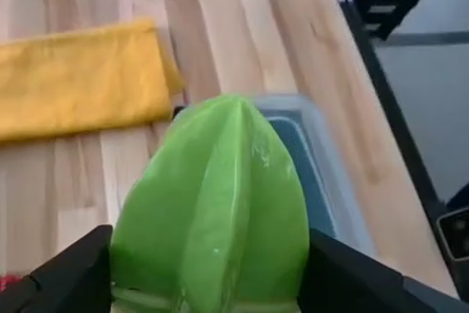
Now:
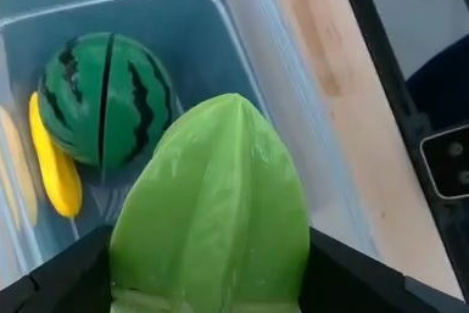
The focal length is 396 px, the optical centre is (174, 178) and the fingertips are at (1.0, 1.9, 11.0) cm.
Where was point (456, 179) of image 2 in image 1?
[462, 246]
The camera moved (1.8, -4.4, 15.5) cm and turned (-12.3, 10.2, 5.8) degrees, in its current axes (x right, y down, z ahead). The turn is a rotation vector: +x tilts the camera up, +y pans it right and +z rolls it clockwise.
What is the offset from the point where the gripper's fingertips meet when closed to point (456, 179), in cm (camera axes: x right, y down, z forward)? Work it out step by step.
Match in image 1: (462, 246)
Lens distortion: small
Corrected for the turn = (462, 246) rotated by (12.3, -10.2, -5.8) degrees = (365, 135)
Shift in x = 365 - 456 = -91 px
Pixels from centre = 365 - 174 = 191 px
Depth = (focal length × move right - pixels from centre × move ahead) / shift = (396 × 1.8 - 191 × 15.5) / (-91) = (712.8 - 2960.5) / (-91) = -2247.7 / (-91) = 24.7 cm
Right of the camera ≈ 17.8 cm
Down from the camera ≈ 0.1 cm
Offset = (right, down, depth) - fingertips = (17.8, 0.1, 24.7) - (1.0, 1.9, 11.0) = (16.8, -1.8, 13.7) cm
Between the fingers? no
